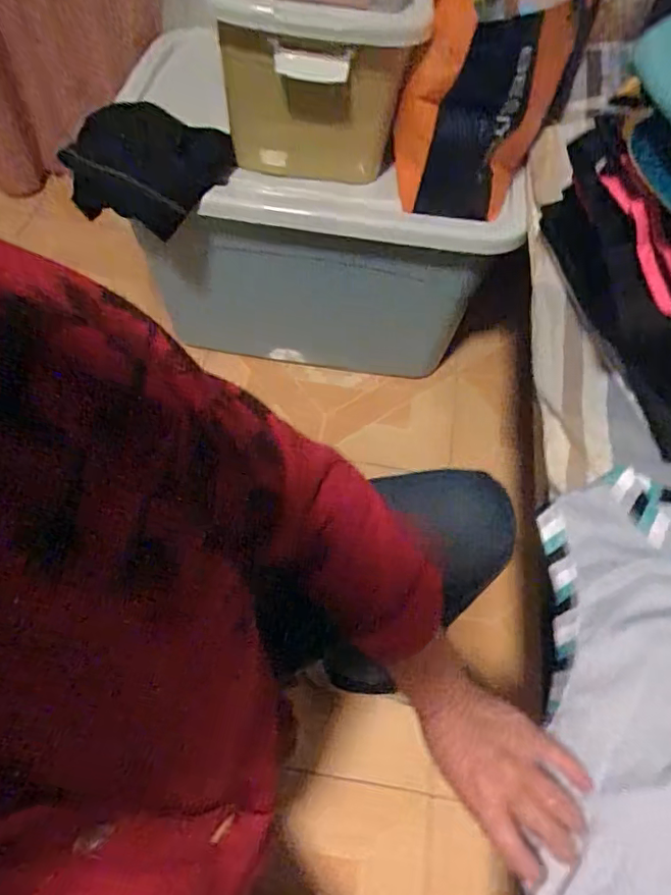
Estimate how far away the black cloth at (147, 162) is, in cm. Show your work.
Edges: (81, 125), (226, 183)
True span: about 22.5 cm
Span in pixels = sqrt((226 - 81)^2 + (183 - 125)^2) = 156 px
Focal length: about 570 px
Depth = focal length * true span / span in pixels = 570 * 22.5 / 156 = 82.2 cm
